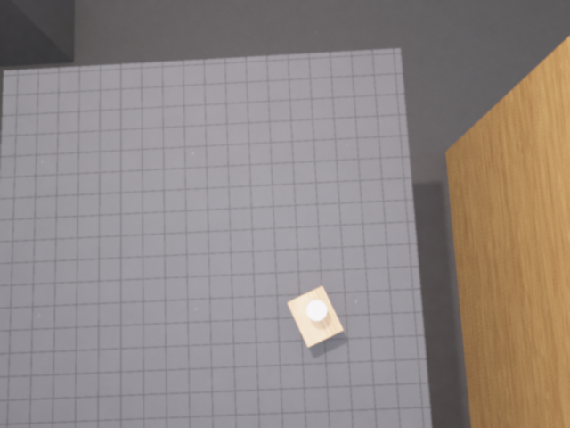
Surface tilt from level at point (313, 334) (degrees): 0
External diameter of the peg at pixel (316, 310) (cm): 3.2
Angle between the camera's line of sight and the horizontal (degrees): 82
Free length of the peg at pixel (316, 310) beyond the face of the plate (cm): 3.3
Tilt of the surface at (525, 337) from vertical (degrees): 0
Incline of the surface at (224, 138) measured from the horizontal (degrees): 0
